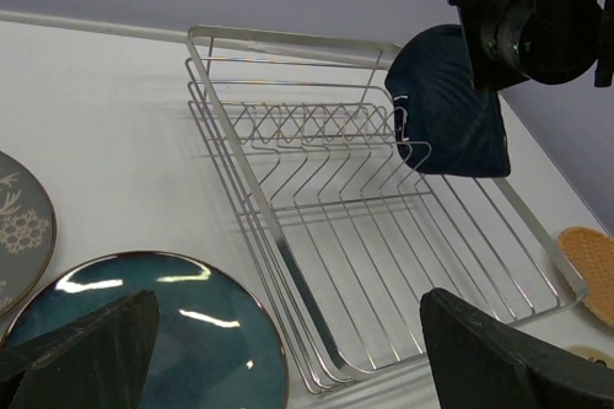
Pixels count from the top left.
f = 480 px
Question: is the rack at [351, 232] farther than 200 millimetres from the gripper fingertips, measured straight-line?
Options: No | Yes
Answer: Yes

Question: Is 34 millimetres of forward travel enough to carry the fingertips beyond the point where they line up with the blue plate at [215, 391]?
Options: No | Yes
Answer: No

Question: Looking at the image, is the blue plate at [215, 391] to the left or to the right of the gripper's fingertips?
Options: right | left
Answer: left

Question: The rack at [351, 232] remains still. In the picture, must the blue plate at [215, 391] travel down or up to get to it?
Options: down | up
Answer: up

